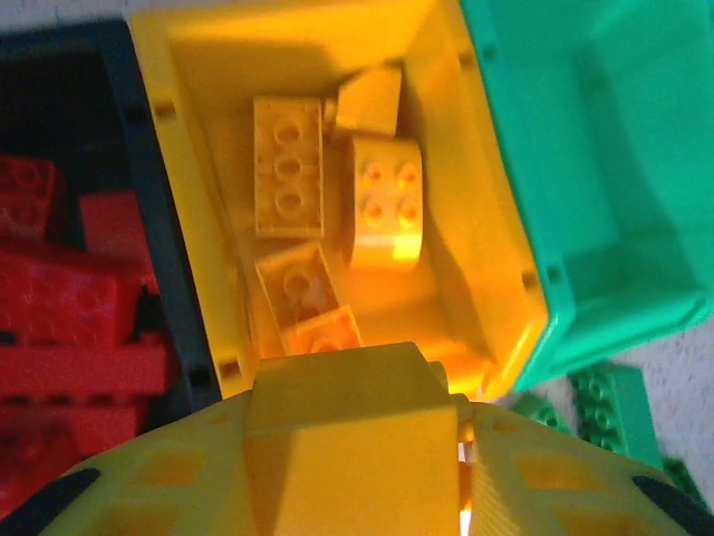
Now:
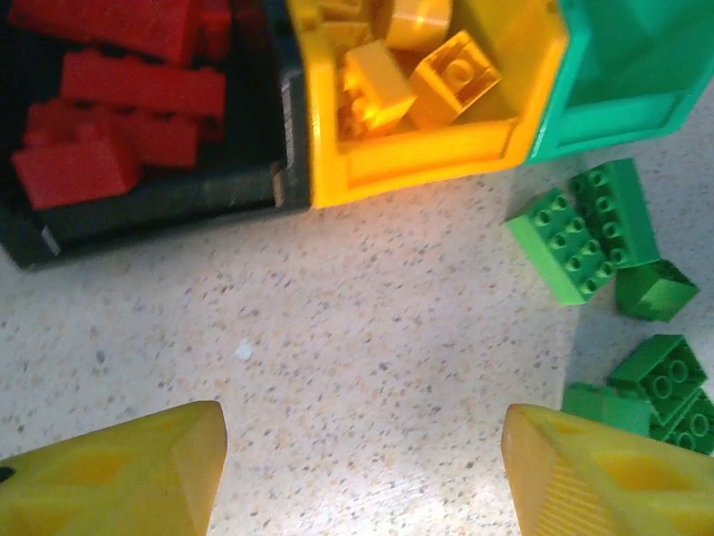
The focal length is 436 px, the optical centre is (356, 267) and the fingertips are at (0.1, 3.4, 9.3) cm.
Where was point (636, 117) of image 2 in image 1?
[645, 325]
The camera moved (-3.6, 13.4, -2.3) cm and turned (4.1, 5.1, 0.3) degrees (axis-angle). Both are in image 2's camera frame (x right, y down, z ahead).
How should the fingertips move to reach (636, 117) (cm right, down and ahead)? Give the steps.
Match in image 1: (645, 325)
Lens distortion: small
Corrected for the turn = (645, 325) rotated by (-4.1, -5.1, -0.3) degrees = (595, 352)
Parallax in y = 352 - 117 = 235 px
Pixels from centre = 352 - 267 = 85 px
Depth = (focal length * move down - pixels from centre * move ahead) / parallax = (436 * 13.4 - 85 * (-2.3)) / 235 = (5842.4 - (-195.5)) / 235 = 6037.9 / 235 = 25.7 cm
Right of the camera ≈ 16.7 cm
Down from the camera ≈ -8.9 cm
Offset = (right, down, depth) - fingertips = (16.7, -8.9, 25.7) - (0.1, 3.4, 9.3) = (16.6, -12.3, 16.4) cm
Between the fingers? no
